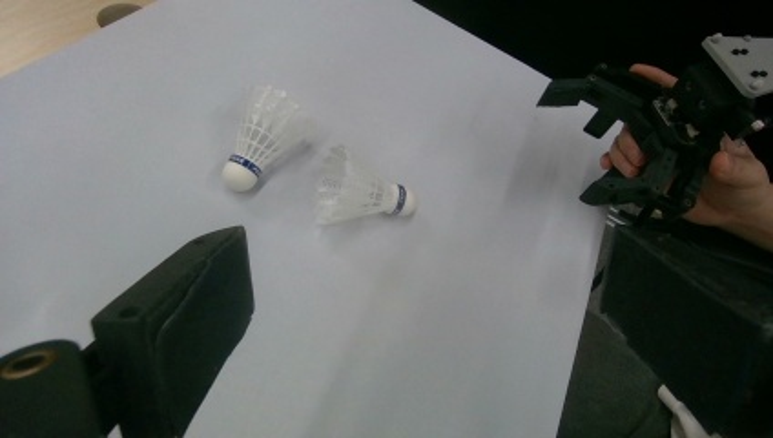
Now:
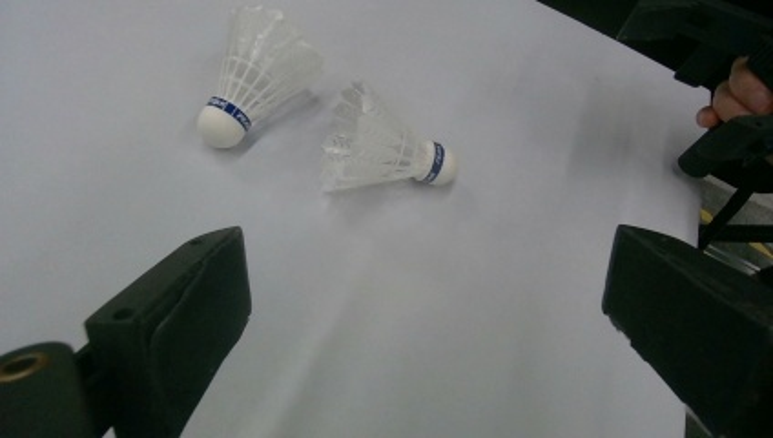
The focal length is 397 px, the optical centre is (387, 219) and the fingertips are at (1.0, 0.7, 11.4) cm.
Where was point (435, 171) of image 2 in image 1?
[399, 208]
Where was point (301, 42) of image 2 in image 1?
[300, 113]
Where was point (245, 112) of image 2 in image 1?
[257, 165]
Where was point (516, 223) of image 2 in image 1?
[461, 244]
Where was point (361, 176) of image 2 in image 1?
[345, 211]
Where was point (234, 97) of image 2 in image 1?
[249, 154]
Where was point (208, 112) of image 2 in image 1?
[230, 166]
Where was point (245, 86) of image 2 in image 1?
[258, 146]
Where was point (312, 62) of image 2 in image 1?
[307, 126]
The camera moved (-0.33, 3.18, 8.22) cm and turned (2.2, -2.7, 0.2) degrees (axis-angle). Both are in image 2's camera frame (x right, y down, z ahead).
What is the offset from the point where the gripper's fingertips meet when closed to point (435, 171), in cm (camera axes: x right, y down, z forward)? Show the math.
In image 1: (399, 208)
Lens distortion: small
Without the rotation = (399, 208) rotated by (-2.2, 2.7, -0.2) degrees = (418, 223)
Parallax in y = 223 − 171 = 52 px
Pixels from centre = 223 − 219 = 4 px
Depth = (focal length × move down − pixels from centre × move ahead) / parallax = (397 × 3.18 − 4 × 8.22) / 52 = (1262.46 − 32.88) / 52 = 1229.58 / 52 = 23.6 cm
Right of the camera = (x − centre x) × depth / focal length = (435 − 387) × 23.6 / 397 = 2.9 cm
Down from the camera = (y − centre y) × depth / focal length = (171 − 219) × 23.6 / 397 = -2.9 cm
From the fingertips = (right, down, depth) − fingertips = (2.9, -2.9, 23.6) − (1.0, 0.7, 11.4) = (1.9, -3.6, 12.2) cm
Is that point where the fingertips would close? no
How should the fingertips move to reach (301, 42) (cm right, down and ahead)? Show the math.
In image 1: (300, 113)
Lens distortion: small
Without the rotation = (300, 113) rotated by (-2.2, 2.7, -0.2) degrees = (320, 130)
Parallax in y = 130 − 42 = 88 px
Pixels from centre = 130 − 219 = -89 px
Depth = (focal length × move down − pixels from centre × move ahead) / parallax = (397 × 3.18 − (-89) × 8.22) / 88 = (1262.46 − (-731.58)) / 88 = 1994.04 / 88 = 22.7 cm
Right of the camera = (x − centre x) × depth / focal length = (301 − 387) × 22.7 / 397 = -4.9 cm
Down from the camera = (y − centre y) × depth / focal length = (42 − 219) × 22.7 / 397 = -10.1 cm
From the fingertips = (right, down, depth) − fingertips = (-4.9, -10.1, 22.7) − (1.0, 0.7, 11.4) = (-5.9, -10.8, 11.3) cm
Is that point where the fingertips would close? no
